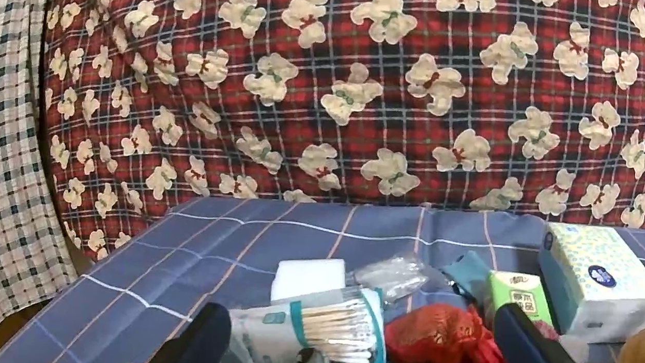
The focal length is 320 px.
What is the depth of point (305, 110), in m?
0.39
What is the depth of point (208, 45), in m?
0.36
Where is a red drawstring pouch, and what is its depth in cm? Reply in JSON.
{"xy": [440, 344], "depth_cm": 16.7}
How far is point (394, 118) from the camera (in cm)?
38.0
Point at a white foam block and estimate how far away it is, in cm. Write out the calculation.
Location: (296, 278)
Edge pixels: (272, 282), (345, 268)
Span in the image = sqrt((345 - 272)**2 + (282 - 268)**2) = 74 px
Actual span ~ 6.0 cm
Depth = focal length * actual span / span in the image = 320 * 6.0 / 74 = 25.9 cm
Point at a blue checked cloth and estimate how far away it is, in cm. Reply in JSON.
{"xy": [219, 250], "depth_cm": 33.6}
